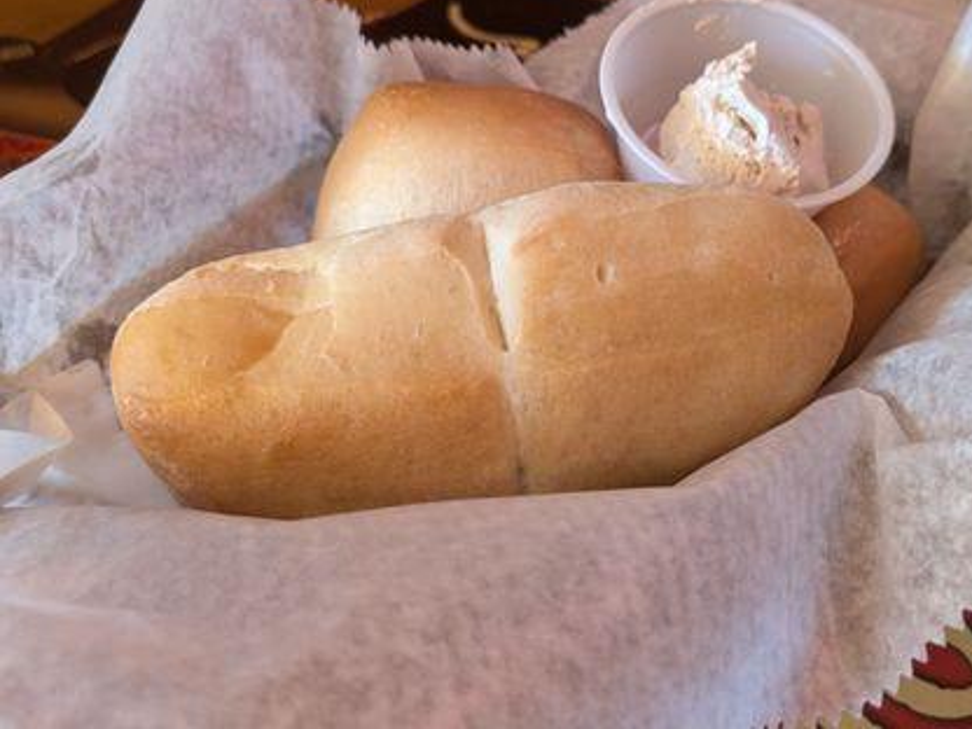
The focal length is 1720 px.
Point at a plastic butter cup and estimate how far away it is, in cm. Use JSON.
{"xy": [779, 68], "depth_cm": 40.4}
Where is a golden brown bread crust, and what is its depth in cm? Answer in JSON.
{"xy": [484, 353], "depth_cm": 31.4}
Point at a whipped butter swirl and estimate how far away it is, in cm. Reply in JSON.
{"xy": [744, 132], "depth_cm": 36.0}
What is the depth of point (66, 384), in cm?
33.0
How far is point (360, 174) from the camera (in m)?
0.354
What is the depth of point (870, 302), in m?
0.371
